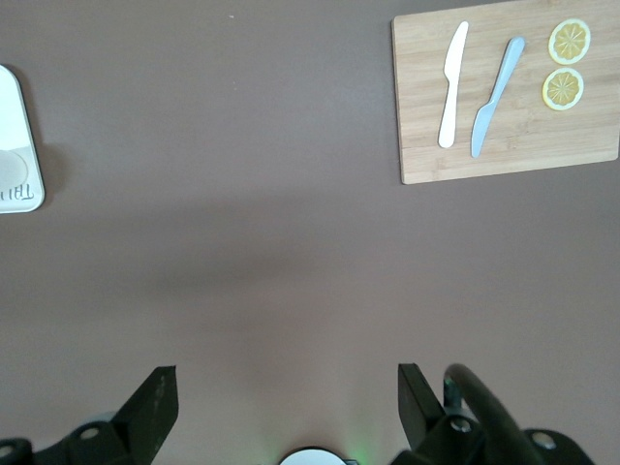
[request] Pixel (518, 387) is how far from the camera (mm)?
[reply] 669 mm.
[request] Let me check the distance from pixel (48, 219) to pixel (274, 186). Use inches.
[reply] 14.7 in.
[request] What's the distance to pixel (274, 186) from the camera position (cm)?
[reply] 58.9 cm.
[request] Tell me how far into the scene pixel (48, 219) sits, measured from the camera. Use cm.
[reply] 60.3 cm.
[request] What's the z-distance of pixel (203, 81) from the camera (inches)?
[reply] 21.8 in.
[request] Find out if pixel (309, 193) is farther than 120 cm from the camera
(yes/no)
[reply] No.
